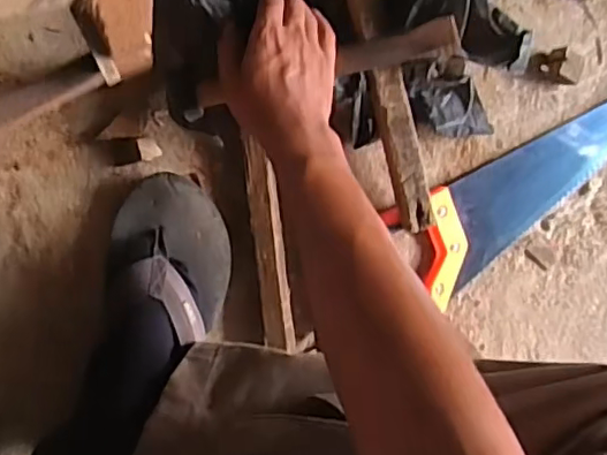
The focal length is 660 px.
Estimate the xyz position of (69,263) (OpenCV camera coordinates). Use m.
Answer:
(-0.212, 0.032, 0.573)

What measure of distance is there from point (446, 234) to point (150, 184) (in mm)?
288

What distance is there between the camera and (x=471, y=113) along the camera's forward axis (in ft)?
2.086

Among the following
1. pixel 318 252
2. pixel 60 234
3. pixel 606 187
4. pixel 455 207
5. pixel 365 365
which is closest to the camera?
pixel 365 365

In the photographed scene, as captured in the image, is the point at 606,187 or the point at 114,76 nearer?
the point at 114,76

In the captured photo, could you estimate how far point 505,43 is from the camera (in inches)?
23.26

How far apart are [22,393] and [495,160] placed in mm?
499

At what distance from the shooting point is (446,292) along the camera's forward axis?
25.95 inches

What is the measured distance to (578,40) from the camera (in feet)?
2.275

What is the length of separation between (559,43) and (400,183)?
0.242m

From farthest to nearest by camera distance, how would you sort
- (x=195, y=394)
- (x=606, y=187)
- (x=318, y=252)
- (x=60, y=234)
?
(x=606, y=187), (x=60, y=234), (x=195, y=394), (x=318, y=252)

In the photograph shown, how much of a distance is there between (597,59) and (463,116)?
0.176 m

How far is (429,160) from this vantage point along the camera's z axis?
660mm

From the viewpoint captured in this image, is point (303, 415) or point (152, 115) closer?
point (303, 415)

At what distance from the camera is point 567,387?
0.417 meters

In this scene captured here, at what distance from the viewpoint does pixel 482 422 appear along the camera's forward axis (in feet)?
1.118

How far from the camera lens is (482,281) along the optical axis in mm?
714

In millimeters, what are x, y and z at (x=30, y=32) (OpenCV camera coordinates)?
(-244, -174, 551)

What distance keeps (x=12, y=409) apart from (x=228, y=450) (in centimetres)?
22.6

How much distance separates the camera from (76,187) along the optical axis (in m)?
0.571

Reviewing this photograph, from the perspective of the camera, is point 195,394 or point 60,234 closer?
point 195,394

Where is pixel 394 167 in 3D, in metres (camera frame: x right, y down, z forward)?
(0.079, -0.056, 0.603)

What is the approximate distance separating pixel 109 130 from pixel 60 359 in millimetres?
211
